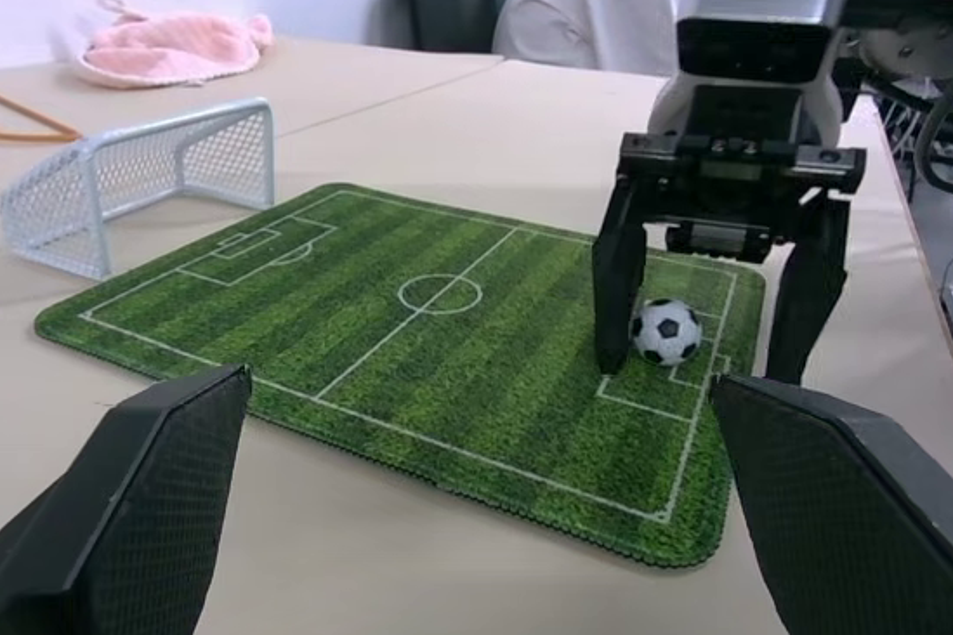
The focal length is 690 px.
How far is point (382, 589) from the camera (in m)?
0.15
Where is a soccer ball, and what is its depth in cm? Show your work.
Pixel: (667, 332)
Opposite edges: (632, 332), (700, 332)
Apparent span = 700 - 632 = 68 px
Physical span ≈ 2.2 cm
Distance = focal length * physical span / apparent span = 690 * 2.2 / 68 = 22.3 cm
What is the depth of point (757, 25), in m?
0.19
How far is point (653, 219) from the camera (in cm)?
23.8
